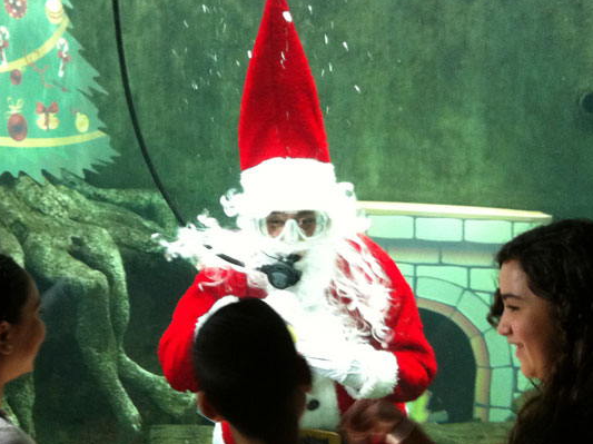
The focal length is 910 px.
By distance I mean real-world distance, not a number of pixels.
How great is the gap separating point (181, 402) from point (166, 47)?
1.21m

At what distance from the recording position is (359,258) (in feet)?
8.61

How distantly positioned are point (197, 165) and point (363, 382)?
1015 mm

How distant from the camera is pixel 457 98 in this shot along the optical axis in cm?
322

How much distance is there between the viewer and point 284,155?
2612 mm

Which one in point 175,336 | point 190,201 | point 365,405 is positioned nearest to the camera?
point 365,405

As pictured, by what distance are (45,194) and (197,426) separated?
945 mm

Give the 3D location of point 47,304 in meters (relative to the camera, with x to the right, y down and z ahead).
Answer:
(-0.84, 0.28, 3.01)

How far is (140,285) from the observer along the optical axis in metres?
3.07

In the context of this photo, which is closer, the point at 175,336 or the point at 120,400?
the point at 175,336

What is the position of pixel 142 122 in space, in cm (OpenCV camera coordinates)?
(-53, -34, 311)

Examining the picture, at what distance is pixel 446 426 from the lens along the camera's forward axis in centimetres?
311

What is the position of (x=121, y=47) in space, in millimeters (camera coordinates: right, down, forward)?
(-597, -598, 3088)

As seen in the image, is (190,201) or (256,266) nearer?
(256,266)

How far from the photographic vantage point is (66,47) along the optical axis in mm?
3046

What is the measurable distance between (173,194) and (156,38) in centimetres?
54

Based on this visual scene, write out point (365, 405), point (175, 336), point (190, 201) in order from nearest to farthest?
point (365, 405), point (175, 336), point (190, 201)

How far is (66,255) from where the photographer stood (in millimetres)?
3052

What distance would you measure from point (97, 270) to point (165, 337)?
649mm

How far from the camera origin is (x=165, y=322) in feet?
10.1

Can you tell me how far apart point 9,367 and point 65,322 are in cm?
171

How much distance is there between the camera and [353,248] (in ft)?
8.63

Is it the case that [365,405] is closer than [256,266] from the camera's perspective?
Yes
